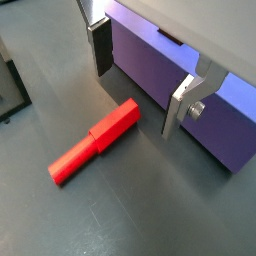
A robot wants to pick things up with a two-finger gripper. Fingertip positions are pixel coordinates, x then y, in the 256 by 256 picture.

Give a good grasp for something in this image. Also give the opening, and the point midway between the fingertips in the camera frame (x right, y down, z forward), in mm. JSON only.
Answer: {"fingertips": [[89, 128], [111, 162]], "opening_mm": 41, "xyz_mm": [-26, 13, 163]}

